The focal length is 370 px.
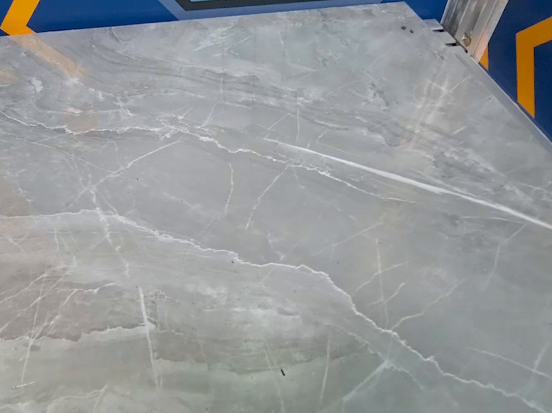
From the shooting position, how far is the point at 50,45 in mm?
357

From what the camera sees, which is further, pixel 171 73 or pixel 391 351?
pixel 171 73

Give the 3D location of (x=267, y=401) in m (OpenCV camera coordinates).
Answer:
(-0.004, 0.082, 0.164)

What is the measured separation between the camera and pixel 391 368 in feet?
0.589

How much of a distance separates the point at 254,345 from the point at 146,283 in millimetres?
68

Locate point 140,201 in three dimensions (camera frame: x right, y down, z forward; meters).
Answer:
(-0.089, -0.003, 0.235)

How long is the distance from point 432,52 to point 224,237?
0.907ft

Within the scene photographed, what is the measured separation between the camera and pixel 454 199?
0.253 m

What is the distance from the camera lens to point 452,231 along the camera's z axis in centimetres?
23.7

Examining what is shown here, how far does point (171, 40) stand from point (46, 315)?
28.4 centimetres

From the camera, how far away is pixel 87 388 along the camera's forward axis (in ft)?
0.524

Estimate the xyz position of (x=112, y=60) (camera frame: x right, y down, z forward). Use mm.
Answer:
(-156, -129, 344)

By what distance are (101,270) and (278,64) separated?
0.783ft

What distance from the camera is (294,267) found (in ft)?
0.695

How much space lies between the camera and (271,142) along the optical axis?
28.0 cm

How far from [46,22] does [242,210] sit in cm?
32.1

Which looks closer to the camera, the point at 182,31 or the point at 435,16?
the point at 182,31

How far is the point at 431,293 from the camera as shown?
0.681 ft

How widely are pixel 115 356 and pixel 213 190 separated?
0.372 ft

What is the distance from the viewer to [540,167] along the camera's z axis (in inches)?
10.91

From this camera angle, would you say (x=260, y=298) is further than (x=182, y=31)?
No

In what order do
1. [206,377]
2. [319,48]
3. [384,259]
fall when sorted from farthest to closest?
[319,48]
[384,259]
[206,377]

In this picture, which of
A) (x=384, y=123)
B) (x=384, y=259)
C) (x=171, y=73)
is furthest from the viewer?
(x=171, y=73)
